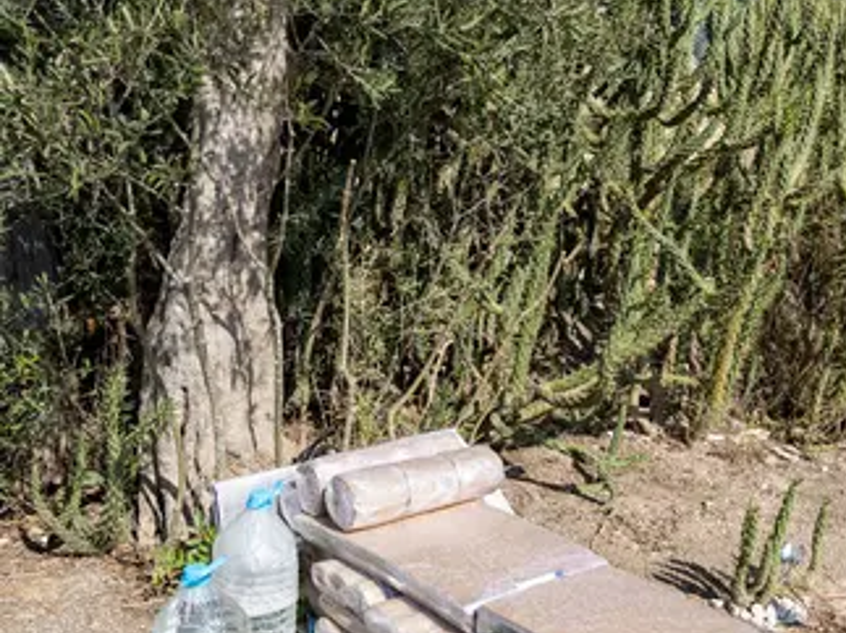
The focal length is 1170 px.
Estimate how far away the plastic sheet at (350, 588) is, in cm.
321.3
